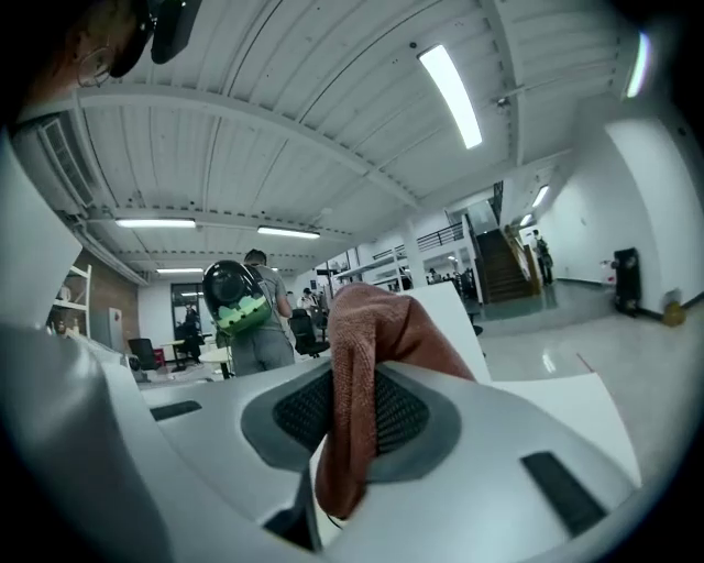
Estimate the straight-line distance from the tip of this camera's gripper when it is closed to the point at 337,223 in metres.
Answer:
3.80

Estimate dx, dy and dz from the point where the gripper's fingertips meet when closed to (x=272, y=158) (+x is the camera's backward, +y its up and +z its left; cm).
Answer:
(-154.5, 148.0, 95.8)

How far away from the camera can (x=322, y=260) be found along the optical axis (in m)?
4.78

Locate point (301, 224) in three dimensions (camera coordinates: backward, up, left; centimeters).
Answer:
(-341.9, 112.0, 108.1)

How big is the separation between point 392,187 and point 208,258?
455.3 cm

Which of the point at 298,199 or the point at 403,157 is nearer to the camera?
the point at 403,157

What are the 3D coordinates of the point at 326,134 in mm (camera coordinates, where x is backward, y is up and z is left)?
(-1491, 1563, 285)

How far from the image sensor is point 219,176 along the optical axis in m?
1.62

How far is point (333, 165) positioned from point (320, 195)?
0.67 metres

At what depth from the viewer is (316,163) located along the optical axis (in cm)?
188.9

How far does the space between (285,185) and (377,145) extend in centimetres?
139.2

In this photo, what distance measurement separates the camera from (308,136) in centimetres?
133.0

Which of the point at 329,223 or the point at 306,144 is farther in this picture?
the point at 329,223

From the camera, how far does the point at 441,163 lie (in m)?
2.09

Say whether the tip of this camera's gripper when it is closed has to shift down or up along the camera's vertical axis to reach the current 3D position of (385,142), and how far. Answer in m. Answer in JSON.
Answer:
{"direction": "up", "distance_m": 1.703}

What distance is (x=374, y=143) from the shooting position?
5.585 ft

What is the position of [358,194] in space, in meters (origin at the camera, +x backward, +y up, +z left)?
(-2.723, 1.442, -0.103)

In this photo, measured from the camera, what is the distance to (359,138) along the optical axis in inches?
62.98

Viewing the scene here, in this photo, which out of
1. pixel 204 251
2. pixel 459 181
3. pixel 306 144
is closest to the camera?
pixel 306 144

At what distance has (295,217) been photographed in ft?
10.09

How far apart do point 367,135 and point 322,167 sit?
72.6 centimetres

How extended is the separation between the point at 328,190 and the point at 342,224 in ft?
4.26

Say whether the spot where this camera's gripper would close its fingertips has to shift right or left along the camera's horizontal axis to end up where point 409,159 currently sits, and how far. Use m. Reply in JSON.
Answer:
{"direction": "right", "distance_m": 0.829}

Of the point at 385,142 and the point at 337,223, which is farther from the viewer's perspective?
the point at 337,223

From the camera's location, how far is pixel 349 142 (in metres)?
1.65

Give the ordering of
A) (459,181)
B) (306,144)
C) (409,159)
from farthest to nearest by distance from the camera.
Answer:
(459,181)
(409,159)
(306,144)

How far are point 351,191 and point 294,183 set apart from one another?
0.91m
